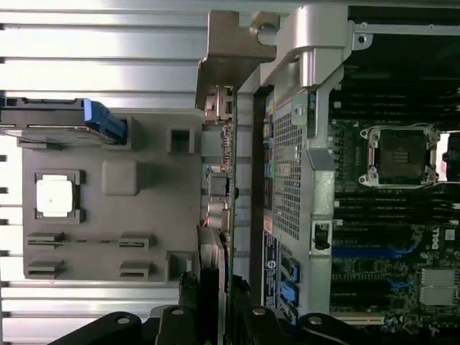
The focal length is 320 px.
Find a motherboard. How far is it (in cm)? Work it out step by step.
Position in the image: (395, 136)
Edge pixels: (394, 82), (394, 330)
Size in the image = 330 - 82 = 248 px
Real size ≈ 30.4 cm
Distance from the camera = focal length * real size / size in the image = 320 * 30.4 / 248 = 39.2 cm
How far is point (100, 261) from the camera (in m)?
0.40
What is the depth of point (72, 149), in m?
0.39
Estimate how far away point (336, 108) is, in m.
0.38
